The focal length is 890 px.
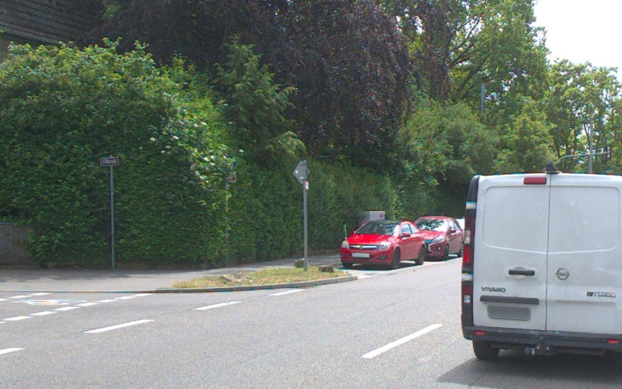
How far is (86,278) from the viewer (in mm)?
22210

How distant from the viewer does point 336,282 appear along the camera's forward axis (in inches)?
844

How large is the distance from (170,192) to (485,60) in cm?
3705

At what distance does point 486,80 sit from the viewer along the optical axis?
6131cm

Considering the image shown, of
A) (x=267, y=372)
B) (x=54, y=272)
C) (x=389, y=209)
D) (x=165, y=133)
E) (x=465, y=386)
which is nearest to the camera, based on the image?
(x=465, y=386)

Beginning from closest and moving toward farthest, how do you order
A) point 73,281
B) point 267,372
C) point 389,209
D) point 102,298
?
point 267,372
point 102,298
point 73,281
point 389,209

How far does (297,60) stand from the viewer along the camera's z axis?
94.1 ft

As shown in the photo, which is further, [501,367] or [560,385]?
[501,367]

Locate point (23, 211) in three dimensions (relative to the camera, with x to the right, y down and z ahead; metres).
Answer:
(-7.32, 0.43, 23.67)

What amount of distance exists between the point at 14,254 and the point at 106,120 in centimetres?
399

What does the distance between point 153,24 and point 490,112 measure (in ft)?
85.8

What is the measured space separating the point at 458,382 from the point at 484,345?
710 millimetres

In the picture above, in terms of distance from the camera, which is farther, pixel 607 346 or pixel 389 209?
pixel 389 209

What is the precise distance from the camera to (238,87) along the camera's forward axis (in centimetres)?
2715

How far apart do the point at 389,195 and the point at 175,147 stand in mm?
15400

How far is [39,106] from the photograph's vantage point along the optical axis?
77.0ft

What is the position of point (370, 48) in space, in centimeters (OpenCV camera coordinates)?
(200, -467, 2995)

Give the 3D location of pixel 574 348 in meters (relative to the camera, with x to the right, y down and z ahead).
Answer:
(2.52, 1.41, 8.31)

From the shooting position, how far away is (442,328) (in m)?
12.0

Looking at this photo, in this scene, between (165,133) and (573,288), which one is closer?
(573,288)

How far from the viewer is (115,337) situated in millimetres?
12181

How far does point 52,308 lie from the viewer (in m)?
16.3

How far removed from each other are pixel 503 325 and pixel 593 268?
3.44 feet
